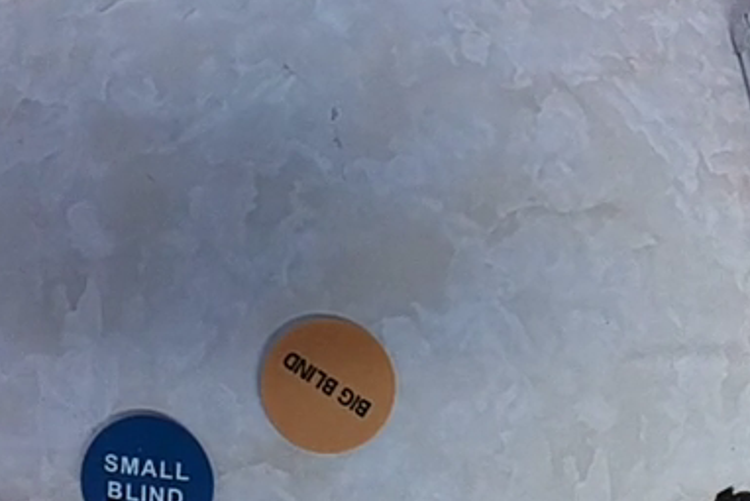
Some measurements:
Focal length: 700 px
The width of the orange disc at x=330, y=384 is two inches.
The blue disc at x=142, y=462 sits nine inches from the camera.
The estimated distance from the blue disc at x=142, y=462 to the orange disc at x=330, y=384 is three inches.
